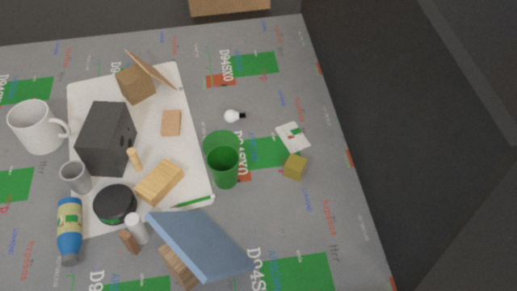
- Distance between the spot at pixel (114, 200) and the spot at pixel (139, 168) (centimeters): 10
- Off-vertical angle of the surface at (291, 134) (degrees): 90
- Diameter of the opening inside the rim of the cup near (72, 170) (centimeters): 4
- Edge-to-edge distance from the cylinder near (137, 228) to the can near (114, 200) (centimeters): 4
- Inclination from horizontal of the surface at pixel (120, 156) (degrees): 90
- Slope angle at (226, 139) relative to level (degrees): 0
